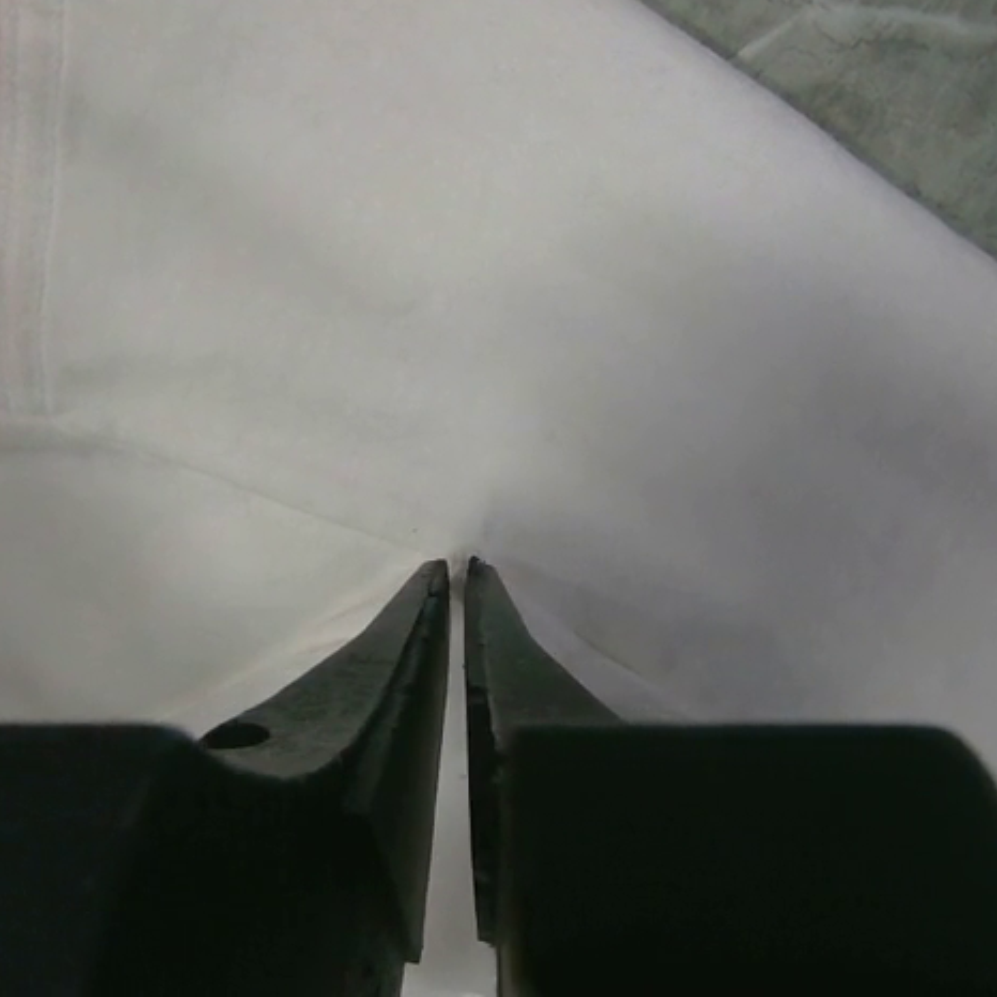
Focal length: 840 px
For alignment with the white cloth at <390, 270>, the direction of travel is left.
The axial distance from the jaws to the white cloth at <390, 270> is 41 millimeters.
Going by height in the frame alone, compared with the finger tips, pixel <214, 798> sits lower.
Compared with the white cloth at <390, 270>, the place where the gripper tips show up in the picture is lower.
